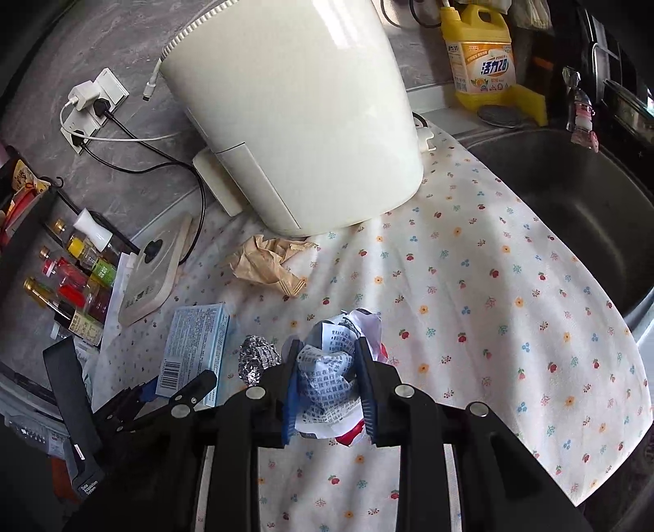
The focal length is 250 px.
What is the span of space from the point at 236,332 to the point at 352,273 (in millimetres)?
135

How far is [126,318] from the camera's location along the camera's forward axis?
0.328m

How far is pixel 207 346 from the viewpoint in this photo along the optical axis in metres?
0.216

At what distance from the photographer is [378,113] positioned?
6.61 inches

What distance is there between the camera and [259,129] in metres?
0.166

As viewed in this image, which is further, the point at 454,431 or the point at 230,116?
the point at 230,116

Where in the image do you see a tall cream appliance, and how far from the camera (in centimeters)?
(294,115), 15.9 centimeters

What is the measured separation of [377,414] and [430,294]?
146 mm

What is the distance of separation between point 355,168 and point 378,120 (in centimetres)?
4.9

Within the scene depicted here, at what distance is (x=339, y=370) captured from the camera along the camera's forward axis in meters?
0.101

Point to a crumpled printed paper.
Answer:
(331, 373)

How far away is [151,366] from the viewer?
0.277m

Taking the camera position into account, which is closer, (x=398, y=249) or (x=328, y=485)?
(x=328, y=485)

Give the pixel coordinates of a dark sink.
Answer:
(572, 213)

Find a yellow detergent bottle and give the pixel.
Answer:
[480,53]

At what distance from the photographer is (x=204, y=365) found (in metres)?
0.205

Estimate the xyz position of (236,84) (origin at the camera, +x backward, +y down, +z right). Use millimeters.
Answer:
(-132, -143, -65)

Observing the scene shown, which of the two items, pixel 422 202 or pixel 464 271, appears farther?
pixel 422 202

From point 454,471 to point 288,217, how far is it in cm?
25.9

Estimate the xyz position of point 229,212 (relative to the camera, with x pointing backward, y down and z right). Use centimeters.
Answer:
(-33.4, -9.9, -14.0)

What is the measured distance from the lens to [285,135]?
6.80 inches
